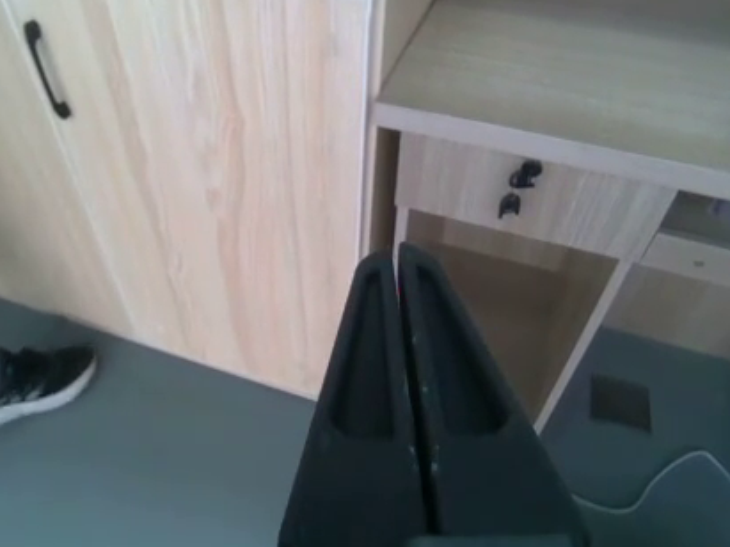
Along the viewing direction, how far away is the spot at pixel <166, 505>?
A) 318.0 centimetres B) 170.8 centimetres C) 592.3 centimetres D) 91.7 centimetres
D
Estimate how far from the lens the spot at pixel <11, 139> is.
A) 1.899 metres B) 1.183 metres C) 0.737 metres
C
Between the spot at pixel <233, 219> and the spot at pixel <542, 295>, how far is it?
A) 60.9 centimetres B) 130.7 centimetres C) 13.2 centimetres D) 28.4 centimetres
A
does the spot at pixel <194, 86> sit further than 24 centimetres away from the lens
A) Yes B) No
A
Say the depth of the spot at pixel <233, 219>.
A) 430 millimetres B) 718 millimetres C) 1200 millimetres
B
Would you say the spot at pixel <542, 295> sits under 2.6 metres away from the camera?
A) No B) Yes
B
